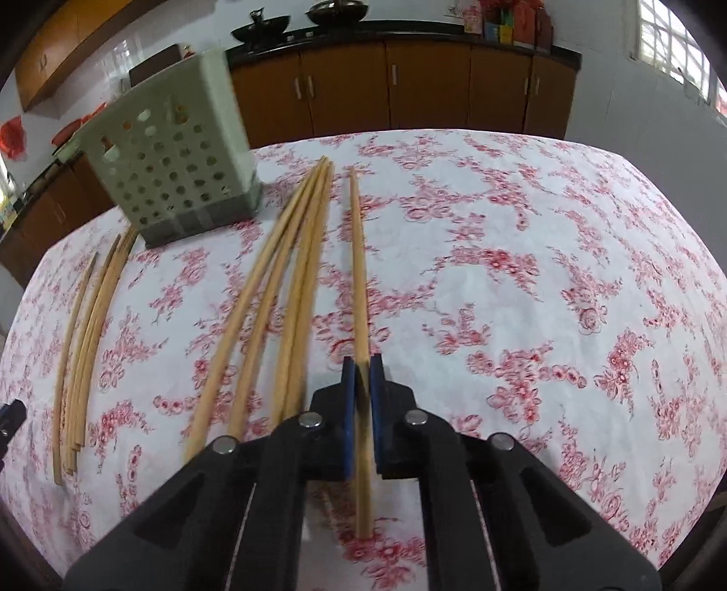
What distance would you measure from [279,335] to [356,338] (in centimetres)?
4.2

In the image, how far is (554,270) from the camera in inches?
6.12

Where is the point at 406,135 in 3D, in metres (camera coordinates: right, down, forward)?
(0.052, -0.190, 0.287)

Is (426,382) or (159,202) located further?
(159,202)

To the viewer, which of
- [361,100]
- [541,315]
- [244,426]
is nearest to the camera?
[244,426]

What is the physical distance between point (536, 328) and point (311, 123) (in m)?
1.34

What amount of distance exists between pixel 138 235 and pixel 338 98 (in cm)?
117.7

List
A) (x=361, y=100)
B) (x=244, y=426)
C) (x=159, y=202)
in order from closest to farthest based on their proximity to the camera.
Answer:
(x=244, y=426)
(x=159, y=202)
(x=361, y=100)

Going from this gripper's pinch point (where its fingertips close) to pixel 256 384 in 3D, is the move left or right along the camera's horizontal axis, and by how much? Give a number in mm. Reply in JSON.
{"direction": "left", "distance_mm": 55}

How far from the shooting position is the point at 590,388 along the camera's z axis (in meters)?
0.11

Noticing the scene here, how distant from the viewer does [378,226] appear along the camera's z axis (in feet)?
0.63

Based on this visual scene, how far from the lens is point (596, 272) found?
15.1 cm

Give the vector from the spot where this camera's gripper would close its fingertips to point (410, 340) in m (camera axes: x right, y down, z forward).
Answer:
(0.023, -0.015, 0.008)

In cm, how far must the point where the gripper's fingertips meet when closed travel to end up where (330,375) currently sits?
1.7

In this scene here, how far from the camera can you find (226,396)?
0.408 ft

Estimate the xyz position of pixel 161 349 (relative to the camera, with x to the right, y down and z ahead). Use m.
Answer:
(-0.128, 0.034, 0.142)

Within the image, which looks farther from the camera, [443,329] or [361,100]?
[361,100]

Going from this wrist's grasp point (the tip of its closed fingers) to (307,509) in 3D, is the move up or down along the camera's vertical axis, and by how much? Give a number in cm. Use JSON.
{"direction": "down", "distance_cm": 5.3}

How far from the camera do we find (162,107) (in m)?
0.12

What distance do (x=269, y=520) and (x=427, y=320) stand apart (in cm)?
11.9

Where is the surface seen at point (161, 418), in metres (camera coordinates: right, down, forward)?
(-0.113, 0.068, 0.116)

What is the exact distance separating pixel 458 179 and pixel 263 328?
0.20 meters

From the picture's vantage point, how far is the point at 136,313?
162 mm

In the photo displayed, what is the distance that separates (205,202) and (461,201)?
0.21m

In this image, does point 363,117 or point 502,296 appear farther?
point 363,117

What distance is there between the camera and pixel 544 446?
9.6 centimetres

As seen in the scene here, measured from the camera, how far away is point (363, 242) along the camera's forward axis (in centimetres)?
18.0
